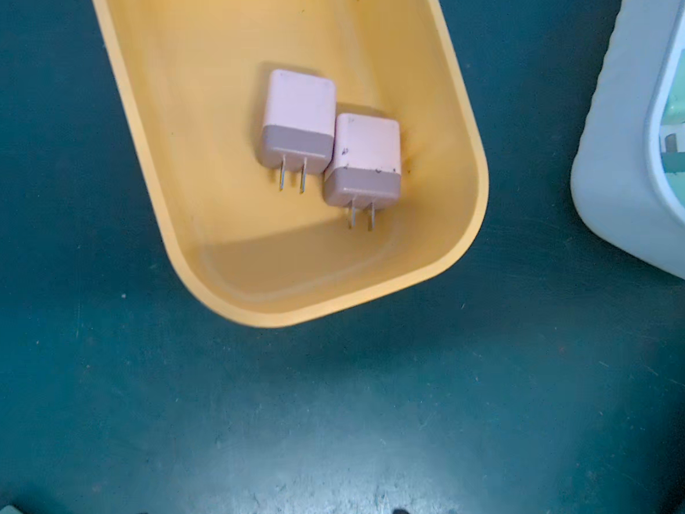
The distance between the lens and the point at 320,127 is 22.7 cm.
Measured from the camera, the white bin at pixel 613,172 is 26.6 cm away.
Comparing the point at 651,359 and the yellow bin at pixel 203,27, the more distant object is the point at 651,359.
